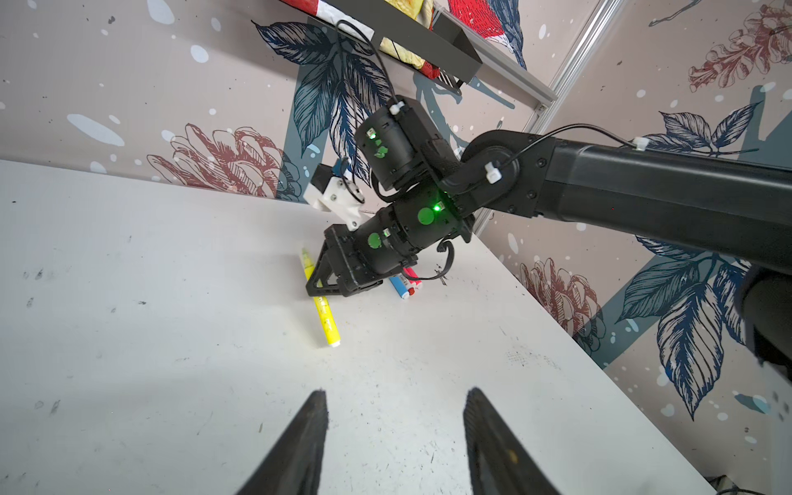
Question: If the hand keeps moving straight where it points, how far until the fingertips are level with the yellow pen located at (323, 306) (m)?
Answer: Something like 0.227 m.

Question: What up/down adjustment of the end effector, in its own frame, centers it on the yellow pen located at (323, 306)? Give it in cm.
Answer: The gripper's vertical error to the yellow pen located at (323, 306), expressed in its own frame, is 14.5 cm down.

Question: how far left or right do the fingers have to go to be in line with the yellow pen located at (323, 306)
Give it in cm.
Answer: 8.9 cm left to line up with the yellow pen located at (323, 306).

